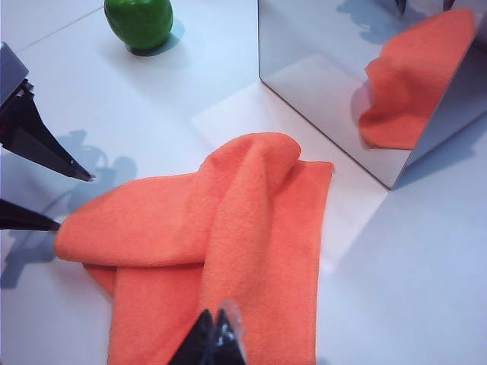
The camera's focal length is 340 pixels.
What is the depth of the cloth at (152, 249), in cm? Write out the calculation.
Real span ~ 20.8 cm
Endpoints: (55, 249), (319, 249)
Span in pixels = 319 - 55 = 264 px
Distance from the camera = focal length * real span / span in pixels = 340 * 20.8 / 264 = 26.8 cm
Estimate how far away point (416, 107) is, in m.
0.23
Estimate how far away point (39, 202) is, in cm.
35.0
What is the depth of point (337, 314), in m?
0.26
